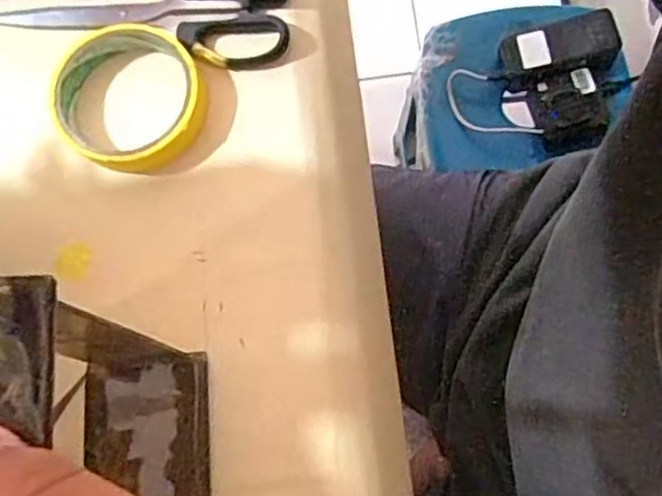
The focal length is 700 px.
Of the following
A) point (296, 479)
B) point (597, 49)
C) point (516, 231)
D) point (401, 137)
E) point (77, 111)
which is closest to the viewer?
point (296, 479)

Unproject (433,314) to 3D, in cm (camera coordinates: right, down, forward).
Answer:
(8.3, 5.4, 55.5)

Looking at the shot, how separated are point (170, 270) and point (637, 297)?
0.868 ft

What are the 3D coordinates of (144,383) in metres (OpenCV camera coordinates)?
(-0.101, 0.075, 0.403)

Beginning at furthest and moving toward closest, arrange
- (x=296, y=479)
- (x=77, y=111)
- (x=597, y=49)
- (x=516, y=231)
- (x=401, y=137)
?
1. (x=401, y=137)
2. (x=597, y=49)
3. (x=516, y=231)
4. (x=77, y=111)
5. (x=296, y=479)

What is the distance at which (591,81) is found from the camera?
0.744m

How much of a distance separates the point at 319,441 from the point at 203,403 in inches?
2.70

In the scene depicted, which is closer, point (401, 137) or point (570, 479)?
point (570, 479)

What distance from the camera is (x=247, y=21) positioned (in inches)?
17.74

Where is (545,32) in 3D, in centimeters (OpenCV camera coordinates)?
(23.7, -23.9, 74.4)

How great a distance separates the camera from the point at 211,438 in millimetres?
397

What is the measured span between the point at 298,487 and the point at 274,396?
0.051 meters

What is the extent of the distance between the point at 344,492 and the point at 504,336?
194 millimetres

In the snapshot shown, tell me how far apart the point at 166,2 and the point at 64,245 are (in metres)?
0.167

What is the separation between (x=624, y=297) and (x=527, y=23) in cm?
50.9

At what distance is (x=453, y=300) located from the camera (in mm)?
556

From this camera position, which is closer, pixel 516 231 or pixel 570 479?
pixel 570 479

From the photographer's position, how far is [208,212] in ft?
1.406

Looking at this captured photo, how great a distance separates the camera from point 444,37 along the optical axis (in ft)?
2.655

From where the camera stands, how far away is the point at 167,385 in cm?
40.3

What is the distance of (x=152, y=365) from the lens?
1.328ft

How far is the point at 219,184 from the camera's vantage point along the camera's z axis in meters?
0.429
